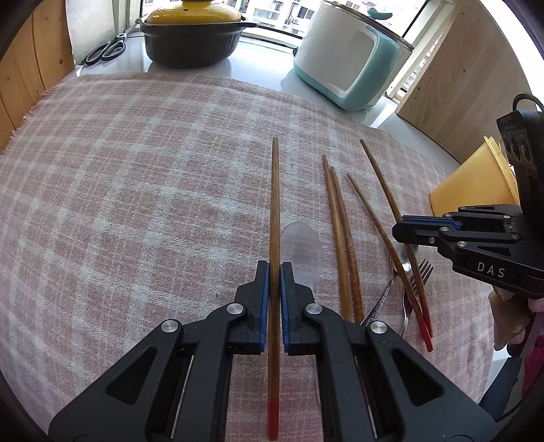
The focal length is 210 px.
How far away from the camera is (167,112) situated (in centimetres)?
18.0

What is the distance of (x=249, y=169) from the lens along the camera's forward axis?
17.7 centimetres

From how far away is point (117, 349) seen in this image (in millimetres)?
87

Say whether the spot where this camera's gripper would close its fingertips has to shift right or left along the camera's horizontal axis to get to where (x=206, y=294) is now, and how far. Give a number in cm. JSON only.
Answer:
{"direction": "left", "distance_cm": 4.3}

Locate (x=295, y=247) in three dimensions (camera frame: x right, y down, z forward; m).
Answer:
(0.017, 0.025, 0.157)

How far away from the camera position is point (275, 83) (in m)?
0.26

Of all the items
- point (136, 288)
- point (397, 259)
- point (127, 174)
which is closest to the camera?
point (136, 288)

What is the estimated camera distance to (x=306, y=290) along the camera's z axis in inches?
3.68

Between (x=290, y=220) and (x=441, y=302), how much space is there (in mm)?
219

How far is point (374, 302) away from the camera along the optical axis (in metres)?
0.15

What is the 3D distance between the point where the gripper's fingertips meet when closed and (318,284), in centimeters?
4.3

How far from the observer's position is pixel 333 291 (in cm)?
15.0

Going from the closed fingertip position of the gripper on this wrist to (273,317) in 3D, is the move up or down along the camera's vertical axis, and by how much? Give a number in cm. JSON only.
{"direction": "down", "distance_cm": 2.5}

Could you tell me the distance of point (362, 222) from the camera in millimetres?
188

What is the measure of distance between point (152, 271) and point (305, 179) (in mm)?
149

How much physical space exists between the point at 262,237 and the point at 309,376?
0.11 m

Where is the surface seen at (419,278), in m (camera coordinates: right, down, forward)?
(0.131, 0.058, 0.148)

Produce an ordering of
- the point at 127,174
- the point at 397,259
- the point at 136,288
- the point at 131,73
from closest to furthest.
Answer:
the point at 136,288, the point at 127,174, the point at 397,259, the point at 131,73

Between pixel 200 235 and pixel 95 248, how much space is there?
0.277 ft

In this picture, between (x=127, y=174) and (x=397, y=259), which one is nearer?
(x=127, y=174)

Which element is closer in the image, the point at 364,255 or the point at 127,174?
the point at 127,174

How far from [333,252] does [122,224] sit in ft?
0.55

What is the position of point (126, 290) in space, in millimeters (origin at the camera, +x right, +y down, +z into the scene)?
(-98, 51, 108)

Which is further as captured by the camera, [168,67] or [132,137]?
[168,67]

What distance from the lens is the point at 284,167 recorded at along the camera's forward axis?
7.42 inches

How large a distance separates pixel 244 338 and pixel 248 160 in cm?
14.7

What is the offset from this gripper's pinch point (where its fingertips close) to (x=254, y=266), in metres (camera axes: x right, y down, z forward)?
(-0.013, 0.001, 0.012)
